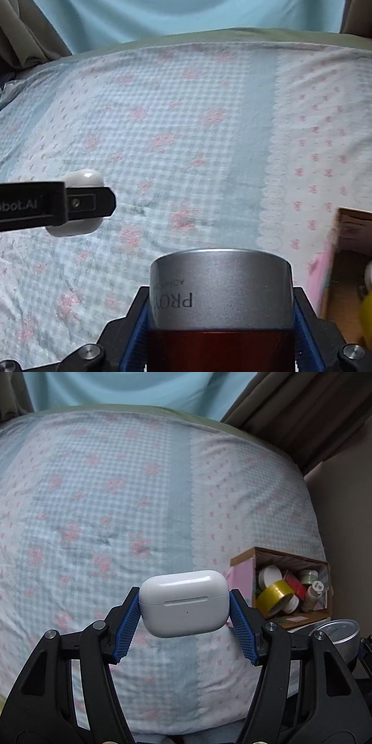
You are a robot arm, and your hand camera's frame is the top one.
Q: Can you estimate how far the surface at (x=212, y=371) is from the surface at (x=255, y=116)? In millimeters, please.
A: 493
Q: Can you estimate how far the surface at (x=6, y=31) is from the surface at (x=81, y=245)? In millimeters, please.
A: 919
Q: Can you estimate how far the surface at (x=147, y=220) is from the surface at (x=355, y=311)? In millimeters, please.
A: 332
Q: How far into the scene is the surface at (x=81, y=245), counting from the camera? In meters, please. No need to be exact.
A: 0.48
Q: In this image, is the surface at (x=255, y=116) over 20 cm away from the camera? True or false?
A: True.
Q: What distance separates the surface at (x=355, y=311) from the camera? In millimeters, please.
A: 302
